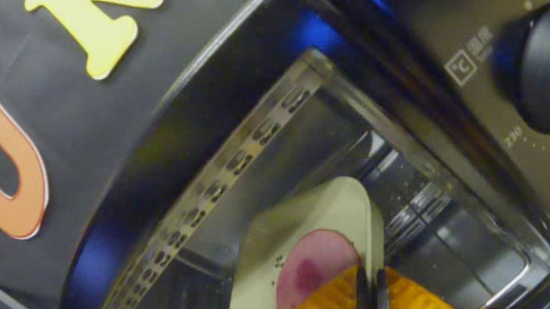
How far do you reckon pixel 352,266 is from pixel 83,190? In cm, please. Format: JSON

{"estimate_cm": 52.8}

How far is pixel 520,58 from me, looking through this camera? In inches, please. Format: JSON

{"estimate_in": 2.1}

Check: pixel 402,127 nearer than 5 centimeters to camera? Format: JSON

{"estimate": false}

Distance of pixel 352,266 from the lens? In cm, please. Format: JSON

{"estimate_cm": 14.4}

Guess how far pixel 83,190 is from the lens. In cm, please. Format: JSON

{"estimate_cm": 51.2}

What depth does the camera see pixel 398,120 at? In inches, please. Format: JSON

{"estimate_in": 2.8}

